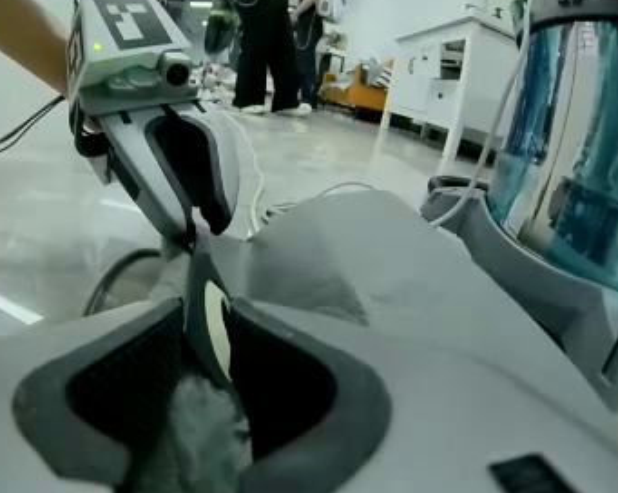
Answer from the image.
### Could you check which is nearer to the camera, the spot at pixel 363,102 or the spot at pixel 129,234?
The spot at pixel 129,234 is the nearer one.

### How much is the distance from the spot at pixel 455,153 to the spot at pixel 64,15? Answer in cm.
Around 199.9 cm.

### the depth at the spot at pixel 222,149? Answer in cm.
18.7 cm from the camera.

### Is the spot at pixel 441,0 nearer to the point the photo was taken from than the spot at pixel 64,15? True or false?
false

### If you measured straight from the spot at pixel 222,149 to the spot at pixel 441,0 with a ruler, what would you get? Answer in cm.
Somewhere around 304.3 cm.

